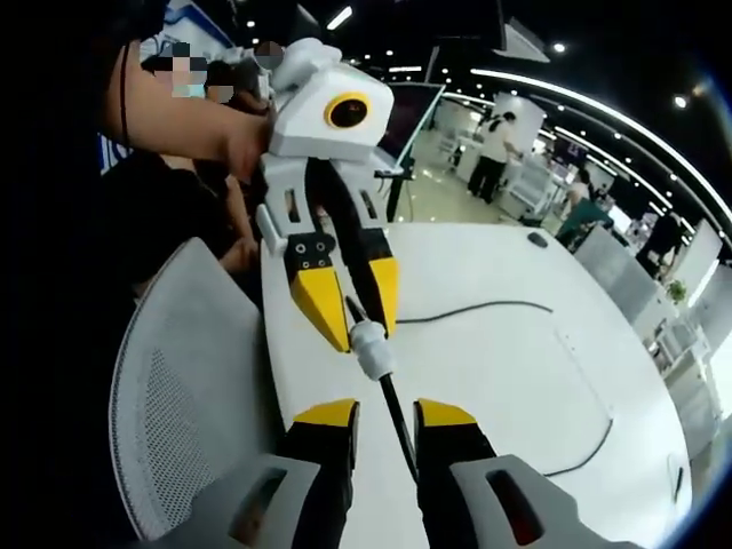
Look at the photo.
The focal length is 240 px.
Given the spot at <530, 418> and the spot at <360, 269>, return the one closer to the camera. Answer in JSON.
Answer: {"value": "spot at <360, 269>"}
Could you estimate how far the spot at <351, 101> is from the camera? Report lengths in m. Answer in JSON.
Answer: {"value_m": 0.110}
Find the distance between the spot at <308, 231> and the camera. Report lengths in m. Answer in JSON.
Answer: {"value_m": 0.131}
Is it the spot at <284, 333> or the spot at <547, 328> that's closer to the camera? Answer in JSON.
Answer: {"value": "spot at <284, 333>"}
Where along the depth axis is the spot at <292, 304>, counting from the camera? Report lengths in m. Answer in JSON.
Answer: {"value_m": 0.382}
